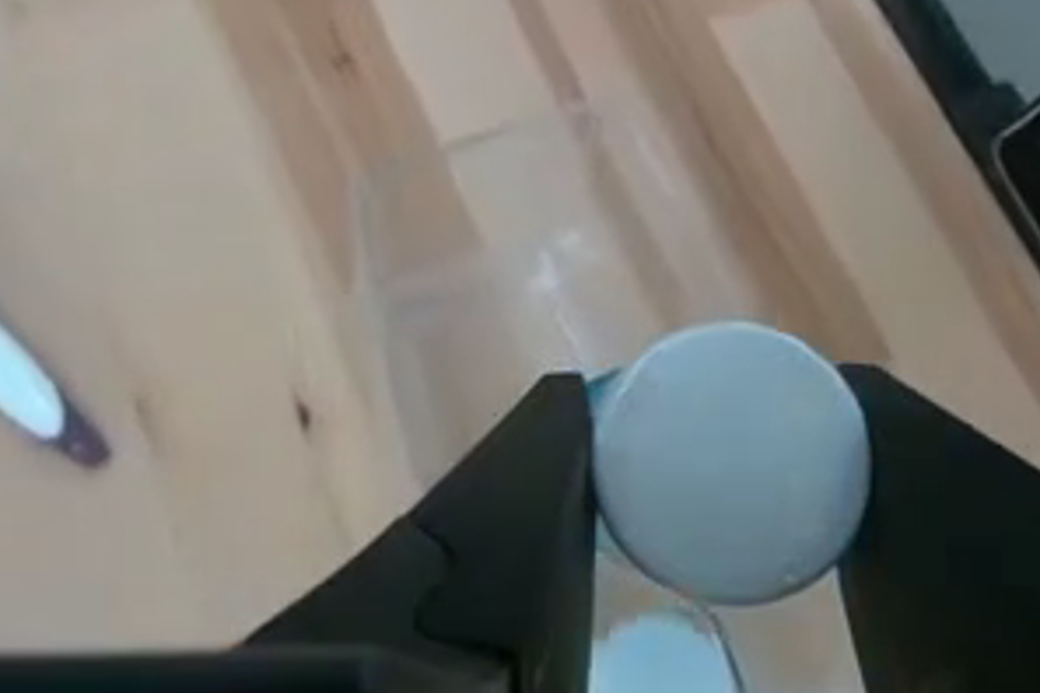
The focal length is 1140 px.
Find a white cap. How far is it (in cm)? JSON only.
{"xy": [730, 418], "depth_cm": 9.0}
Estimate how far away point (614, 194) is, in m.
0.300
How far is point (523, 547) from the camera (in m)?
0.068
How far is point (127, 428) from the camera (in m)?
0.253
